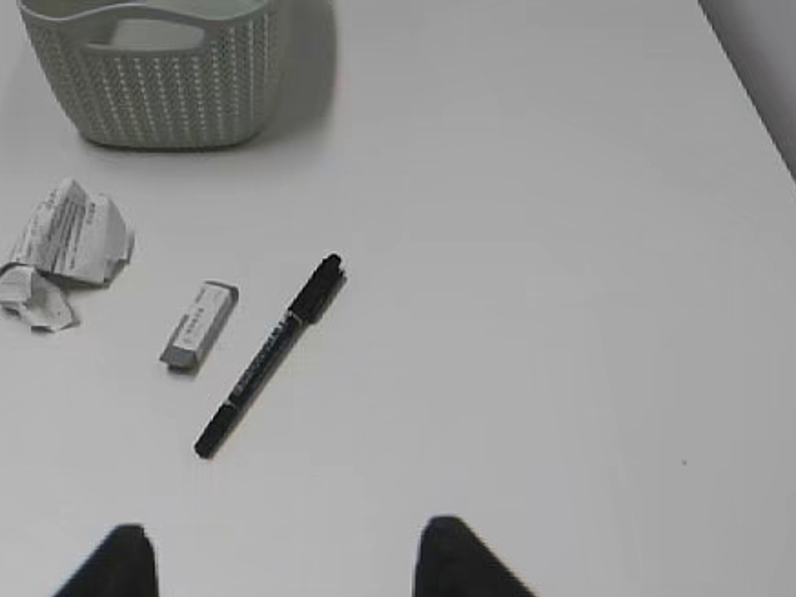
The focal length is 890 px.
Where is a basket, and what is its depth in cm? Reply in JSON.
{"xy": [150, 73], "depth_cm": 48.3}
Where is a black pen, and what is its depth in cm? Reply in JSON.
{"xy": [312, 301], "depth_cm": 44.8}
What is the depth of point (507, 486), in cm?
38.8
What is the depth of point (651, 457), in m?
0.395
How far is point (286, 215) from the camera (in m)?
0.502
